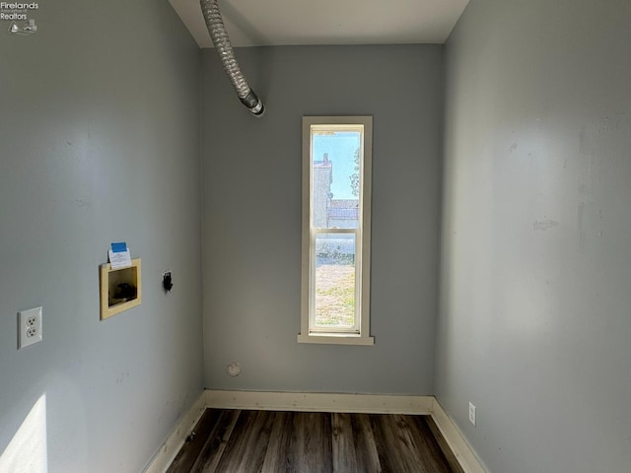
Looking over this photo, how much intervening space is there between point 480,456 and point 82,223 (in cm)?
219

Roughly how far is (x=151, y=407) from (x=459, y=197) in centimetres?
216

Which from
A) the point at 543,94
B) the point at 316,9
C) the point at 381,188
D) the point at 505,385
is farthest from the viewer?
the point at 381,188

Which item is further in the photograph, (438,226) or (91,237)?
(438,226)

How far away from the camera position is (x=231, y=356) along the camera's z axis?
2457 millimetres

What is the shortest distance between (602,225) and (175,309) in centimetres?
210

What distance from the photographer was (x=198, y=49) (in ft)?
7.71

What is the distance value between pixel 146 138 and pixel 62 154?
23.1 inches

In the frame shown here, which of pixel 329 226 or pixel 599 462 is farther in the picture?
pixel 329 226

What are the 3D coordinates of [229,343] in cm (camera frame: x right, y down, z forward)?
(-66, 82, 246)

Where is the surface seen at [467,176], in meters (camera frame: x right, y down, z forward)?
(0.90, -0.35, 1.91)

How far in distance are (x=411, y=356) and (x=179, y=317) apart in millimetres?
1672

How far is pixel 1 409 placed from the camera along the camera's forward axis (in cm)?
94

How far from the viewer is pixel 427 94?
2334 millimetres

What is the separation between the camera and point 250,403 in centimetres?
244

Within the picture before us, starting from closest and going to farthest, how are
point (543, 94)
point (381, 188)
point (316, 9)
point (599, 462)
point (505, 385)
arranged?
point (599, 462) → point (543, 94) → point (505, 385) → point (316, 9) → point (381, 188)

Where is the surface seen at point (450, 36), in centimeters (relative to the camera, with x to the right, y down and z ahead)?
(92, -137, 220)

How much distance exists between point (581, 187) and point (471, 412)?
1361 millimetres

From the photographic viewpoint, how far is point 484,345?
5.50ft

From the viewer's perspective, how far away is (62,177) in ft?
3.73

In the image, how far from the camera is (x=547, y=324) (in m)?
1.20

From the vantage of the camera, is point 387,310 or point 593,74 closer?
point 593,74

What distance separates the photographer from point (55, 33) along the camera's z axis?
1103mm
